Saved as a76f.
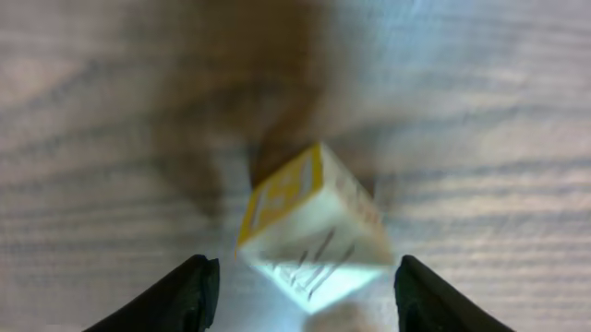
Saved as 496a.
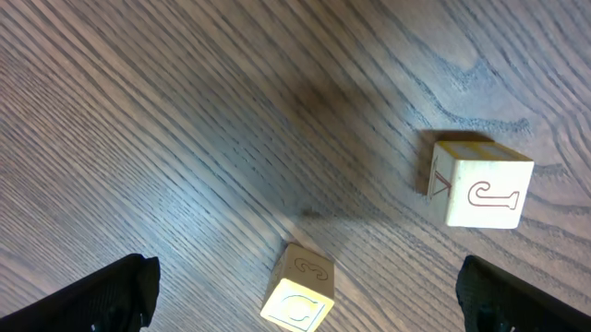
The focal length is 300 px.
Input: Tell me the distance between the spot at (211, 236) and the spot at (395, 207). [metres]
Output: about 0.109 meters
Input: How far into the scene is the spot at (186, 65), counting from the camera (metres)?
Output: about 0.149 meters
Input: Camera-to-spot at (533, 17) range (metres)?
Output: about 0.127 meters
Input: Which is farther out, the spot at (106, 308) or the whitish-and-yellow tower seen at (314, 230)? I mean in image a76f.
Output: the spot at (106, 308)
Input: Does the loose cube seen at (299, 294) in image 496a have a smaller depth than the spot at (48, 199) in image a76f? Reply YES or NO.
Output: NO
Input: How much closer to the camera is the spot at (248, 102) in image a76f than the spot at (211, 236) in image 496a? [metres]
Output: 0.091 meters
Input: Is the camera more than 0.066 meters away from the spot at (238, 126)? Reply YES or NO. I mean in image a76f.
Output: YES
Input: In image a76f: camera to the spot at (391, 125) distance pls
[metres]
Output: about 0.093 meters
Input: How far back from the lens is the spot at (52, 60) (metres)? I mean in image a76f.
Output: about 0.087 meters
